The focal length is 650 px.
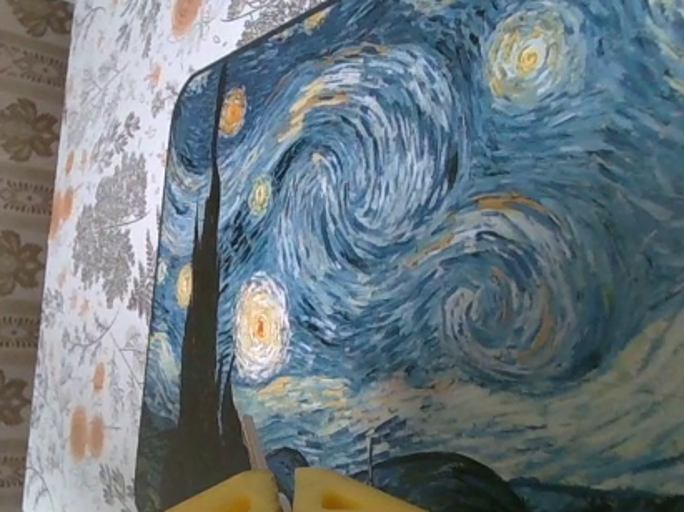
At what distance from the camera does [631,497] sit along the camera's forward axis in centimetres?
11.5

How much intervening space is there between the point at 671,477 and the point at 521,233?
0.179ft

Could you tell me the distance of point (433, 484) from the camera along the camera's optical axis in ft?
0.482

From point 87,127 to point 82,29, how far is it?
0.391 feet

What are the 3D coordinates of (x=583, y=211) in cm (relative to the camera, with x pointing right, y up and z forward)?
(4.8, 0.9, 13.4)

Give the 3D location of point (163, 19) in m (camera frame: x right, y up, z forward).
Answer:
(-0.116, 0.155, 0.414)

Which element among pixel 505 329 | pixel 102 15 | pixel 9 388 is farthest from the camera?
pixel 9 388

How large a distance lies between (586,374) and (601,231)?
2.8 centimetres

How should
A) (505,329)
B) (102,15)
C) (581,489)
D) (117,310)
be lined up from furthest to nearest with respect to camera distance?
1. (102,15)
2. (117,310)
3. (505,329)
4. (581,489)

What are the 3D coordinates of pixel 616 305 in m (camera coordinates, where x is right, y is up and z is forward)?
(0.050, -0.009, 0.125)

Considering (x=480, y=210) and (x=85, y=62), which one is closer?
(x=480, y=210)

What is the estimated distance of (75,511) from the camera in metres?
0.436

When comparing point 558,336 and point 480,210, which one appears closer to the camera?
point 558,336

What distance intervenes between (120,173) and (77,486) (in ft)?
0.730

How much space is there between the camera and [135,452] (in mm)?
366

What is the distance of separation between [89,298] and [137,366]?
11.5 cm

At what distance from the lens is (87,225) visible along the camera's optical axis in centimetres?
49.3

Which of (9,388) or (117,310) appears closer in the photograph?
(117,310)

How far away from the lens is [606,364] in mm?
123

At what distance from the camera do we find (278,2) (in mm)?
298

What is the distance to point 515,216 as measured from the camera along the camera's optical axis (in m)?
0.146

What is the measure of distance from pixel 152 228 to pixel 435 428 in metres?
0.278

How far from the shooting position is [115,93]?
1.553ft
